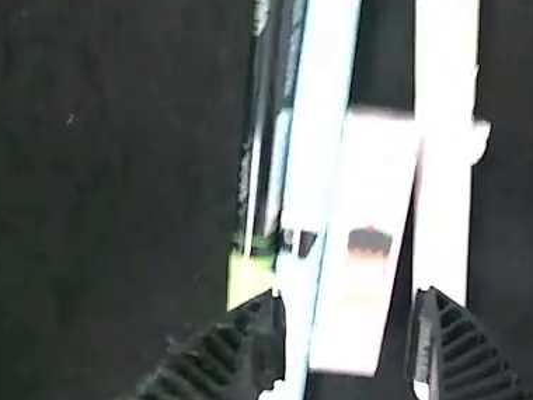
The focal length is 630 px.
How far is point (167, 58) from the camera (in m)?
0.145
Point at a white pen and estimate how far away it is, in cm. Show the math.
Location: (449, 80)
Edge pixels: (415, 99), (474, 100)
Size in the image = sqrt((474 - 415)**2 + (100 - 99)**2) = 59 px
Physical size ~ 1.3 cm
Depth = focal length * physical size / size in the image = 630 * 1.3 / 59 = 13.9 cm
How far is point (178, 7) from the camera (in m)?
0.141
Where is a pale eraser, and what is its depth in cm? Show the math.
Location: (366, 219)
Edge pixels: (344, 373), (386, 111)
Size in the image = sqrt((386 - 344)**2 + (373 - 111)**2) = 265 px
Physical size ~ 6.8 cm
Depth = focal length * physical size / size in the image = 630 * 6.8 / 265 = 16.2 cm
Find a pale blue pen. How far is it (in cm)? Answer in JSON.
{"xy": [326, 80], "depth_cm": 14.1}
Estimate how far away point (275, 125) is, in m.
0.143
